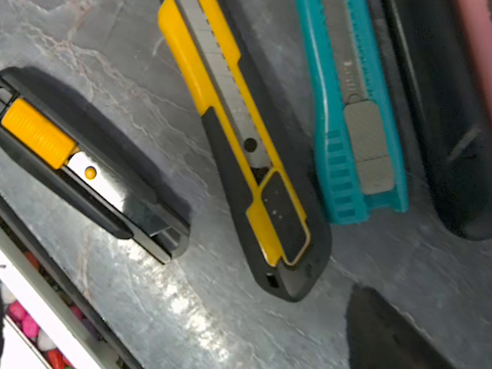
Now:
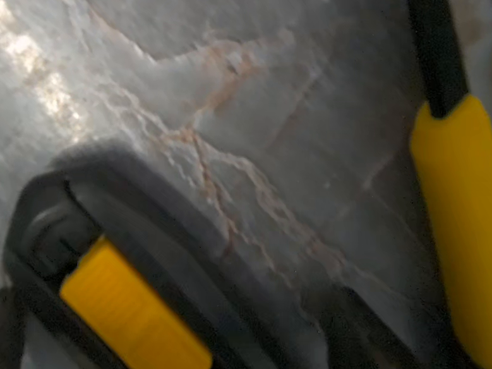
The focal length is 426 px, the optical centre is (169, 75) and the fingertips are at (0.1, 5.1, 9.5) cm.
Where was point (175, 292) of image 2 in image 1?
[55, 116]
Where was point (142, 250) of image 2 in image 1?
[37, 98]
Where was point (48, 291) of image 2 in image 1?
out of view
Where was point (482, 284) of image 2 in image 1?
[189, 73]
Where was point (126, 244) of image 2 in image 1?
[29, 97]
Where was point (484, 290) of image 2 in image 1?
[190, 76]
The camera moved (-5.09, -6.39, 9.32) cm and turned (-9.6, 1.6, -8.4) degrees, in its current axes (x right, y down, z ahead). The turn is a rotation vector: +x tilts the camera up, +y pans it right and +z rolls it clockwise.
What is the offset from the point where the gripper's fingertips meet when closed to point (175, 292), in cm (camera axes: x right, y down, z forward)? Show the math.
In image 1: (55, 116)
Lens distortion: small
Corrected for the turn = (55, 116) rotated by (9.6, -1.6, 8.4) degrees = (42, 27)
Parallax in y = 27 − 292 = -265 px
Pixels from centre = 27 − 75 = -48 px
Depth = (focal length × move down − pixels from centre × move ahead) ÷ parallax = (426 × (-6.39) − (-48) × 9.32) ÷ (-265) = (-2722.14 − (-447.36)) ÷ (-265) = -2274.78 ÷ (-265) = 8.6 cm
Right of the camera ≈ 0.1 cm
Down from the camera ≈ 4.1 cm
Offset = (right, down, depth) − fingertips = (0.1, 4.1, 8.6) − (0.1, 5.1, 9.5) = (0.0, -1.0, -0.9) cm
Would closing now pinch that exact spot? maybe
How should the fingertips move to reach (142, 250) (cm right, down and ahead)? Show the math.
In image 1: (37, 98)
Lens distortion: small
Corrected for the turn = (37, 98) rotated by (9.6, -1.6, 8.4) degrees = (26, 6)
Parallax in y = 6 − 250 = -244 px
Pixels from centre = 6 − 75 = -69 px
Depth = (focal length × move down − pixels from centre × move ahead) ÷ parallax = (426 × (-6.39) − (-69) × 9.32) ÷ (-244) = (-2722.14 − (-643.08)) ÷ (-244) = -2079.06 ÷ (-244) = 8.5 cm
Right of the camera ≈ -0.5 cm
Down from the camera ≈ 3.3 cm
Offset = (right, down, depth) − fingertips = (-0.5, 3.3, 8.5) − (0.1, 5.1, 9.5) = (-0.6, -1.8, -1.0) cm
Would closing now pinch that exact spot? no
